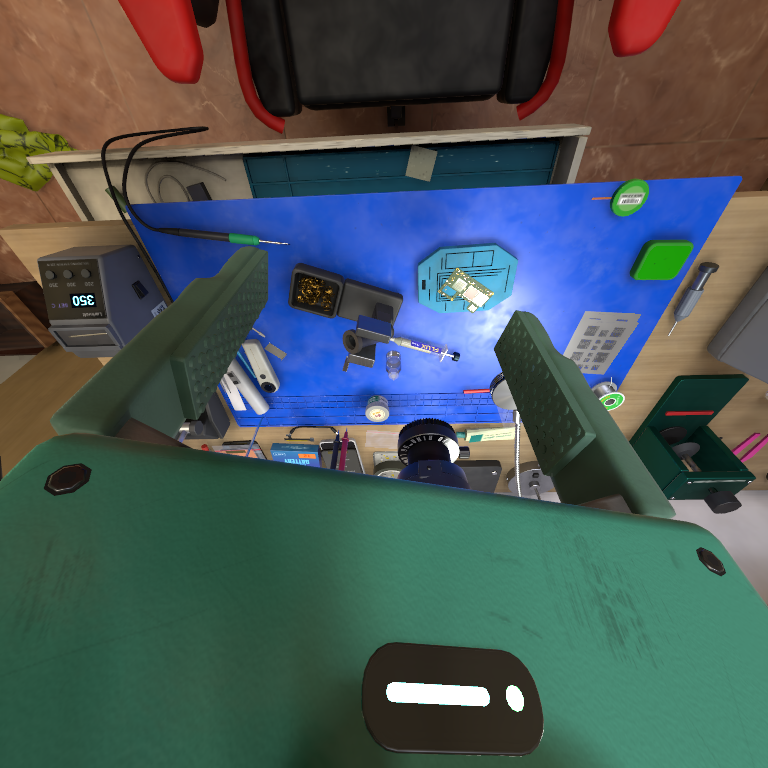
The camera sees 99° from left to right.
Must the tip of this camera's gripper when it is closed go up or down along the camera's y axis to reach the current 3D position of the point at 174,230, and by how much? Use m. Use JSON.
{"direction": "up", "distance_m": 0.151}

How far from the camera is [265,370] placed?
529mm

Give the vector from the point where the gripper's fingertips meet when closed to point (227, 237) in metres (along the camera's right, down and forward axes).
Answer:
(-0.194, -0.144, 0.255)

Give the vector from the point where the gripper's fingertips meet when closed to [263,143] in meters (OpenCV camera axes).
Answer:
(-0.152, -0.261, 0.260)

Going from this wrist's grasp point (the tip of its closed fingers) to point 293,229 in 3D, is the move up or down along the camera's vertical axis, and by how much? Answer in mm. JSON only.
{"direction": "up", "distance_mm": 155}

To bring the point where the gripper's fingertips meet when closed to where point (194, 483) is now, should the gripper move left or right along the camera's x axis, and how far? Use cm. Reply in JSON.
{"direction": "left", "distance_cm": 2.8}

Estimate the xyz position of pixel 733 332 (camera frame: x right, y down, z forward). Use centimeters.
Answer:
(49.4, -7.3, 46.3)

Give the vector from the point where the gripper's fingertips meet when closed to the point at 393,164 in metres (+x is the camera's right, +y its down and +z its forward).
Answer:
(0.009, -0.257, 0.291)

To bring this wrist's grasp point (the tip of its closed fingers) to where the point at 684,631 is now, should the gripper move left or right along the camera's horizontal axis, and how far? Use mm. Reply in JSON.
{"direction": "right", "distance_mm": 37}

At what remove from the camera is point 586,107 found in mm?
891

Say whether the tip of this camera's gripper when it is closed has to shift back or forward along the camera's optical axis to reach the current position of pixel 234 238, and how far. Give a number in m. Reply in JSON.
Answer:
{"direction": "forward", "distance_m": 0.255}

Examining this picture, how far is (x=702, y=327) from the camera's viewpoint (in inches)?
19.13

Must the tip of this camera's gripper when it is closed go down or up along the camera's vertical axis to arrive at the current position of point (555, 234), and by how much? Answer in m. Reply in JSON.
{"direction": "up", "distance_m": 0.148}

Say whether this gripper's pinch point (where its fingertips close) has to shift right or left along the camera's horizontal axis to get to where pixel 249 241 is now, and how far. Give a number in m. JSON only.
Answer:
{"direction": "left", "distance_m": 0.168}

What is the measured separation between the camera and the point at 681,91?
0.866 metres

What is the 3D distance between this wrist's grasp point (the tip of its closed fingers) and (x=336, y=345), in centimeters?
38.2

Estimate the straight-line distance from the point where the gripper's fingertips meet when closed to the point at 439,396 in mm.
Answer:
457

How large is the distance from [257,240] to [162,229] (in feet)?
0.375
